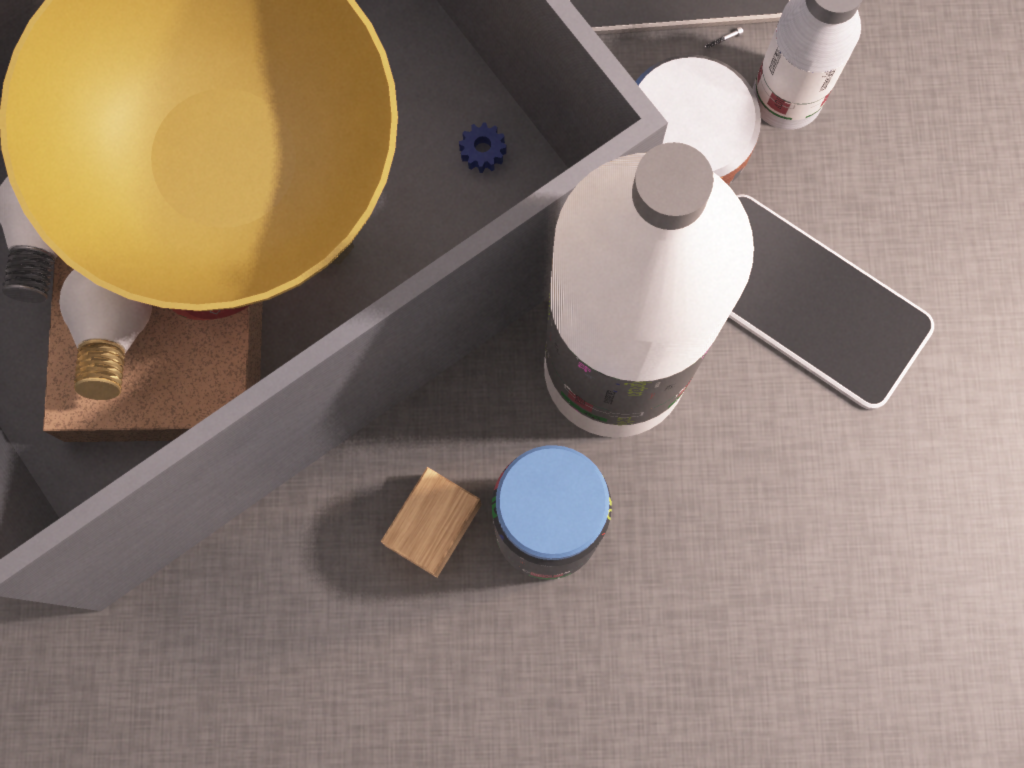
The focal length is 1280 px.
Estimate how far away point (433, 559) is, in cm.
73.9
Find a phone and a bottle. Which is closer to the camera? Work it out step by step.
Phone: pixel (827, 311), depth ≈ 79.3 cm
Bottle: pixel (641, 286), depth ≈ 53.4 cm
Depths: 53.4 < 79.3
Closer to the camera: bottle
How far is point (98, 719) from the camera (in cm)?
75.0
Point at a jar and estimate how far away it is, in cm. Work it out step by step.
Pixel: (550, 511)
Opposite edges: (493, 518), (611, 505)
Apparent span = sqrt((611 - 493)^2 + (518 - 505)^2) = 119 px
Actual span ≈ 6.0 cm
Distance = focal length * actual span / apparent span = 1280 * 6.0 / 119 = 64.5 cm
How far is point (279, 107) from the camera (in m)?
0.700
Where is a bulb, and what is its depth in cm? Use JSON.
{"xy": [100, 334], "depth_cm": 71.0}
